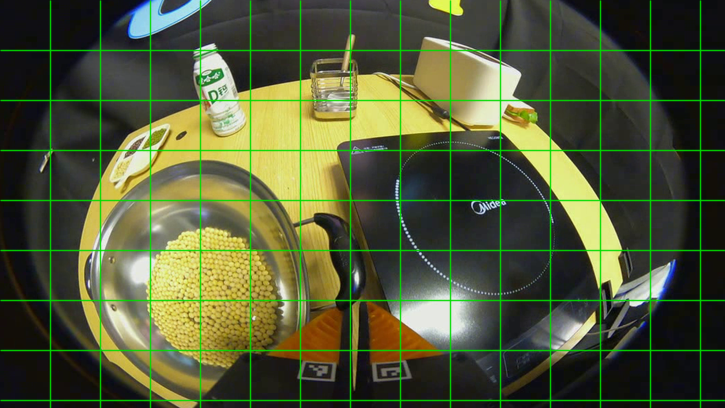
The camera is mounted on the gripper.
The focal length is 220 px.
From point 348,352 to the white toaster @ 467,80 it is 0.421 metres.
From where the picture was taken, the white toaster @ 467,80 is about 0.287 metres away.
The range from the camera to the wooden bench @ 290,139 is 0.322 metres.
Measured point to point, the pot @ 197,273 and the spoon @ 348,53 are 0.447 metres apart.
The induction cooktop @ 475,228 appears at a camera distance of 0.184 metres.
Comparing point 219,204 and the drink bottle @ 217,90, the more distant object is the drink bottle @ 217,90.
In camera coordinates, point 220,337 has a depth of 0.140 metres.
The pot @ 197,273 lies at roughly 0.174 metres from the camera.
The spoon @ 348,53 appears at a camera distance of 0.311 metres.
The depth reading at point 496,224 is 0.187 metres.
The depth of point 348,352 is 0.077 metres.
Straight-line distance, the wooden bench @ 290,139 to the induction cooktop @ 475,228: 0.296 metres.
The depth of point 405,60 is 0.491 metres.
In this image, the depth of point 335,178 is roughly 0.276 metres.
